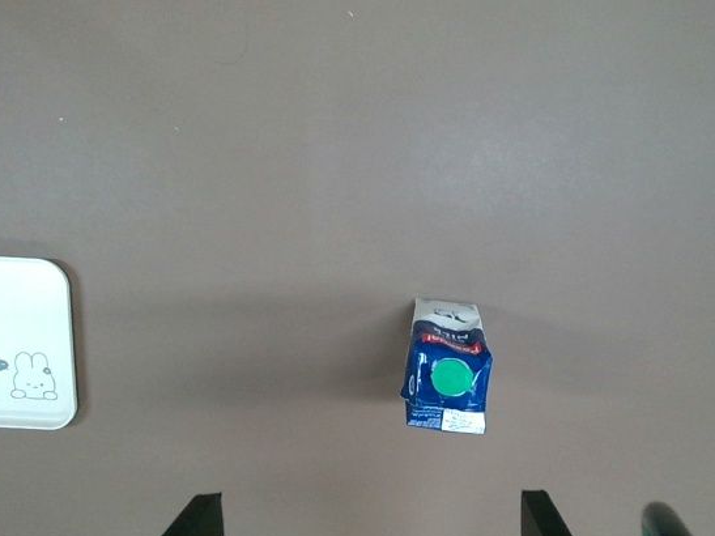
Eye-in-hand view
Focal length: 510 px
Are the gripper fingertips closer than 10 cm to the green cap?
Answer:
no
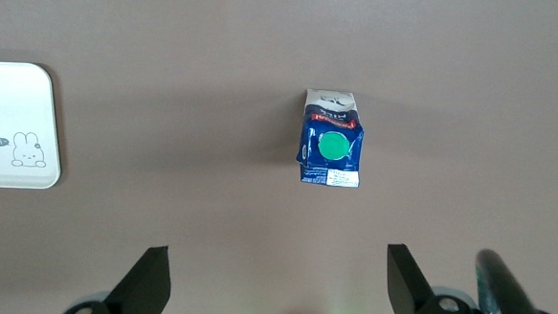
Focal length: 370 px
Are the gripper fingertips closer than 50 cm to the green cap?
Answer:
yes
